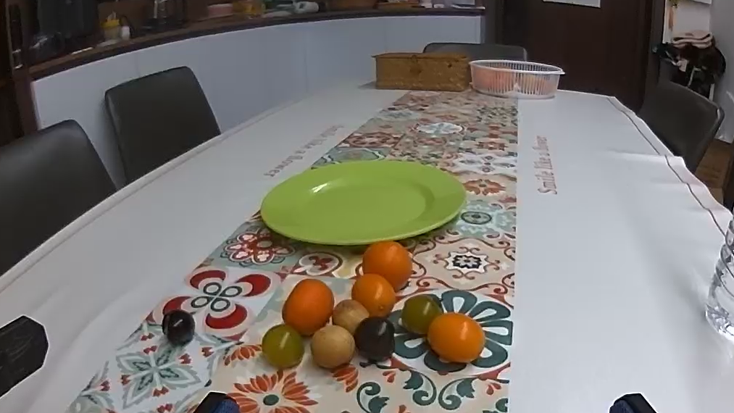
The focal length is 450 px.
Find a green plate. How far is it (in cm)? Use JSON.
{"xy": [375, 200], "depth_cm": 49.7}
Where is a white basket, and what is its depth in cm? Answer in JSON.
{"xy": [492, 76], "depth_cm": 110.5}
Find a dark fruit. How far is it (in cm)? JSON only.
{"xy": [375, 331], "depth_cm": 28.1}
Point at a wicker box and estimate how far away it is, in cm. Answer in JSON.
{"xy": [400, 69], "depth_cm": 116.0}
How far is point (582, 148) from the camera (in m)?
0.71
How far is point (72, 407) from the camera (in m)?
0.23
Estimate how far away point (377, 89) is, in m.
1.20
